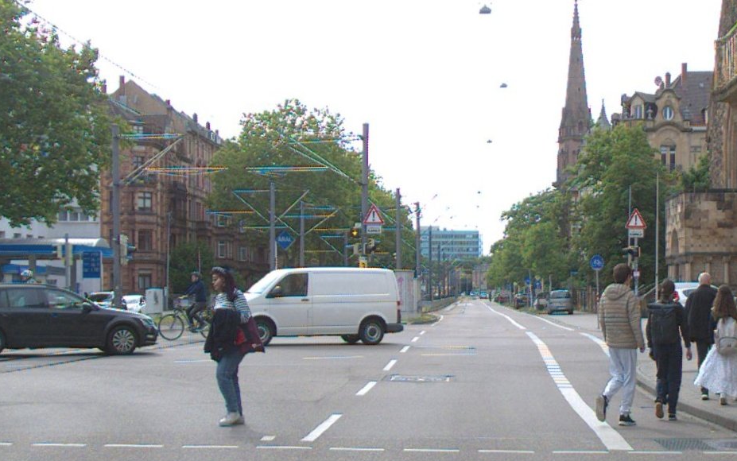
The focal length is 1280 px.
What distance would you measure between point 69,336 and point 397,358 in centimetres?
691

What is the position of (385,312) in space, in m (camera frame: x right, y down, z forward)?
(0.45, 2.08, 34.10)

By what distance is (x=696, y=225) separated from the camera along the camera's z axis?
70664 millimetres

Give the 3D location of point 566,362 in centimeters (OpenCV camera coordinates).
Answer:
(422, 267, 2708)

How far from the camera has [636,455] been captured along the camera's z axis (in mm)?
11536

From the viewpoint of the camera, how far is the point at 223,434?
1338 centimetres

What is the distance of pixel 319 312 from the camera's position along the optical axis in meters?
33.5

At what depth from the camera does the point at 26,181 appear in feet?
260

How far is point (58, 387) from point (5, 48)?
2238 inches

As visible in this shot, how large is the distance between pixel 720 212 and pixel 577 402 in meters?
55.2

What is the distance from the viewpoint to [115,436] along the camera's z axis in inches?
515

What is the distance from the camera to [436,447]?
1225 cm

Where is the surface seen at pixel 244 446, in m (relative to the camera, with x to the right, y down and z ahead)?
(-1.16, 1.94, 12.21)

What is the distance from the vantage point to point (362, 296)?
111ft

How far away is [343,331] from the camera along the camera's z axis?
33764 mm
